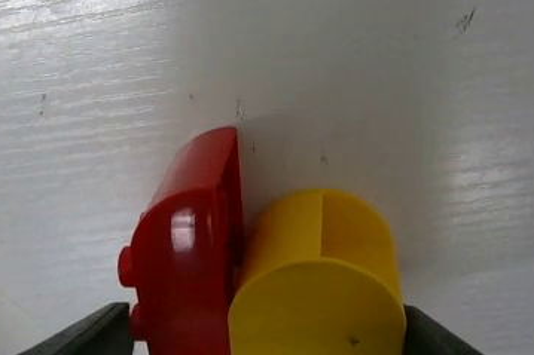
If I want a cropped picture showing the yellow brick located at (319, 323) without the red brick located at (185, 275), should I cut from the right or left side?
Left
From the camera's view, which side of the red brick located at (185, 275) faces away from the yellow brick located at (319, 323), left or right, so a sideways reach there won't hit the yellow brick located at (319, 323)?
Left
